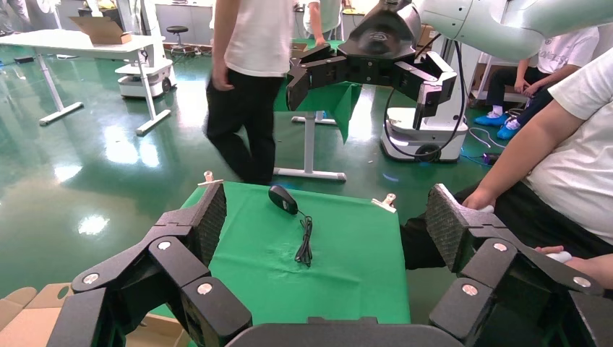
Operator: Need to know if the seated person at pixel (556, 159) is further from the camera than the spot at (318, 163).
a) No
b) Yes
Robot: a) No
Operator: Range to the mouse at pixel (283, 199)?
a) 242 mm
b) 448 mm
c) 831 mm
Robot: c) 831 mm
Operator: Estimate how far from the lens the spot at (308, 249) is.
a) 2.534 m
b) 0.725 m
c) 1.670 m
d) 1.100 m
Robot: b) 0.725 m
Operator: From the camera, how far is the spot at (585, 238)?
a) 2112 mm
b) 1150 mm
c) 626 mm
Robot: c) 626 mm
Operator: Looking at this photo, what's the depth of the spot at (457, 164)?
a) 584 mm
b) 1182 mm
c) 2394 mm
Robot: c) 2394 mm
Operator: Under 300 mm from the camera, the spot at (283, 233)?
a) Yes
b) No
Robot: b) No
